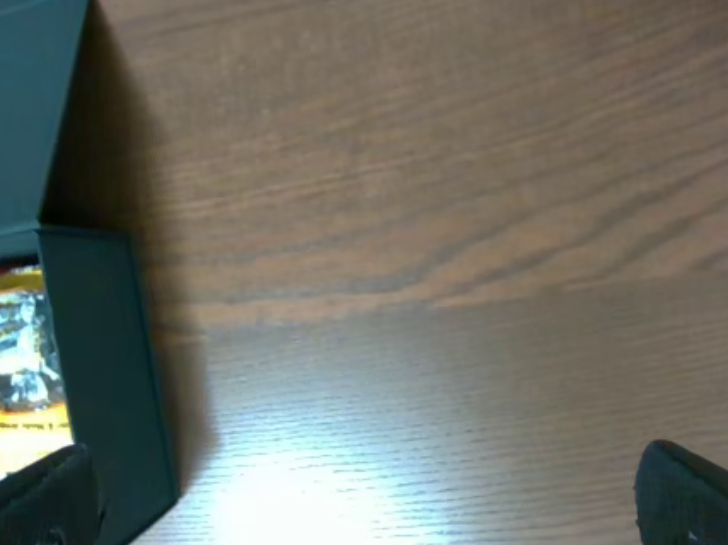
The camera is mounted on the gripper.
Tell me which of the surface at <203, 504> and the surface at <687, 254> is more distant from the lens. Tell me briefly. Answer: My answer is the surface at <203, 504>.
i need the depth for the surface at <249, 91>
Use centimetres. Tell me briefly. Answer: Maybe 34.2 cm.
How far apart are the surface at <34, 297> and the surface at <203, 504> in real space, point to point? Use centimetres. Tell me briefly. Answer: They're about 16.6 cm apart.
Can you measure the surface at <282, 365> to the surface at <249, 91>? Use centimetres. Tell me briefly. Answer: Close to 17.0 cm.
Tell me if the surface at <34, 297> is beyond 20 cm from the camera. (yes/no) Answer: Yes
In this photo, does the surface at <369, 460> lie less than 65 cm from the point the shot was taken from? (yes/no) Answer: Yes
